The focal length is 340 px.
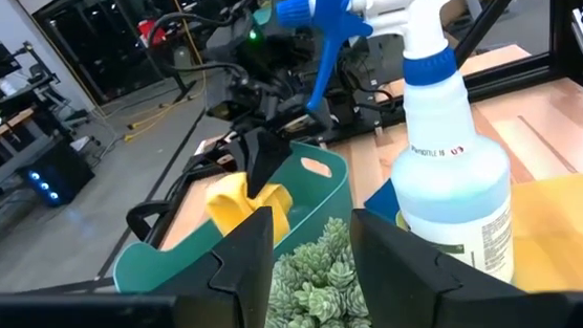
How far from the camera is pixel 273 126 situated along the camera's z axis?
1.335 ft

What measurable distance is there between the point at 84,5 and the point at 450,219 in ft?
17.938

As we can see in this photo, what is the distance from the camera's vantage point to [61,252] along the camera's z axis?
2452 mm

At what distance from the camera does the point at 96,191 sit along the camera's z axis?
10.243 feet

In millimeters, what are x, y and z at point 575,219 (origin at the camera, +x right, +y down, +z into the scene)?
(290, 57, 350)

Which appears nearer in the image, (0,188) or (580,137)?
(580,137)

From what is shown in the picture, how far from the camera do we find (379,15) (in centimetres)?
21.3

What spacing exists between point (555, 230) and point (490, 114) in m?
0.258

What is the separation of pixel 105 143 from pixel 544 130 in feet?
14.561

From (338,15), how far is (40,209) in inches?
157.10

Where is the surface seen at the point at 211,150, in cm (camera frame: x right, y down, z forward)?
(-19.1, -3.3, 80.4)

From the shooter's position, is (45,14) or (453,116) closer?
(453,116)

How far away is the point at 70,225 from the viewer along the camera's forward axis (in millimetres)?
2741

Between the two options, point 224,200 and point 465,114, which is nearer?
point 465,114

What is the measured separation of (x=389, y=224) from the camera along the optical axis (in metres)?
0.090

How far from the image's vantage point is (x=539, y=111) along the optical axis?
52.6 centimetres

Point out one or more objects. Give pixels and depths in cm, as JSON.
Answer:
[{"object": "basket", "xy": [157, 270], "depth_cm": 43.4}]

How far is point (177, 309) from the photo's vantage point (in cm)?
3.4
